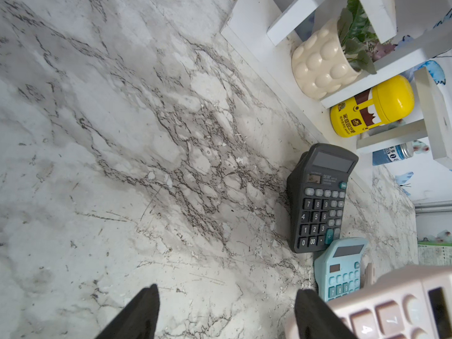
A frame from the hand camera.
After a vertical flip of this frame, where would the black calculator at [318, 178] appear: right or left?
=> right
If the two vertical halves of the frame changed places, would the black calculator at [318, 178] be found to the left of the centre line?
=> yes
